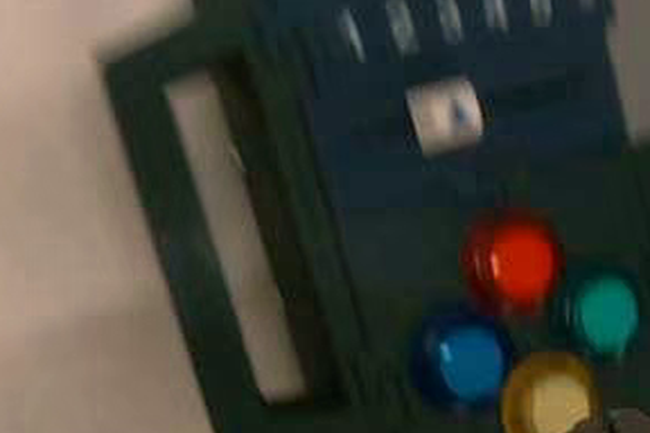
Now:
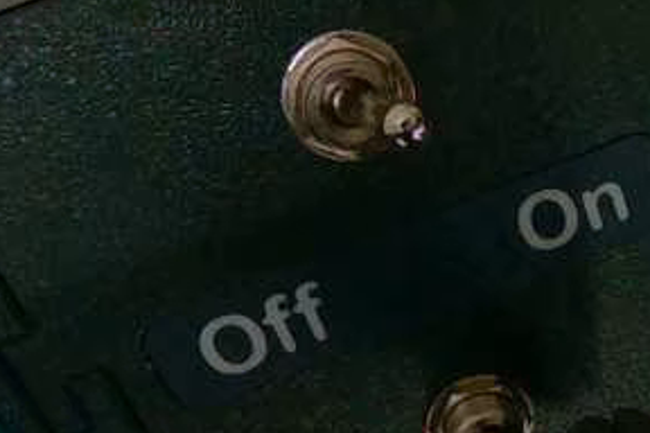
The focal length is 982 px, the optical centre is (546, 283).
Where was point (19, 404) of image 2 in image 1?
[646, 286]
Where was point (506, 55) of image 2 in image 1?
out of view
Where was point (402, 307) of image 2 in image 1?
out of view
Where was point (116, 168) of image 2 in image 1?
out of view
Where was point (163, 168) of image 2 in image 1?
out of view
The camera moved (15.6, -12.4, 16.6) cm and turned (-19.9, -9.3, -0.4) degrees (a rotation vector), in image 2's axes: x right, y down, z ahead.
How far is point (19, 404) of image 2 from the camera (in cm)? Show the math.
In image 1: (646, 286)
Lens distortion: small
Corrected for the turn = (646, 286) rotated by (19.9, 9.3, 0.4) degrees = (826, -74)
Disparity in x = 826 - 19 = 807 px
Pixels from centre = 826 - 546 = 280 px
Depth = (focal length · move right - pixels from centre · move ahead) / disparity = (982 · 15.6 - 280 · 16.6) / 807 = (15319.2 - 4648) / 807 = 10671.2 / 807 = 13.2 cm
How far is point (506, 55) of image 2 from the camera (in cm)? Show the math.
In image 1: out of view, so can't triangulate
Depth by eye ≈ 13.1 cm
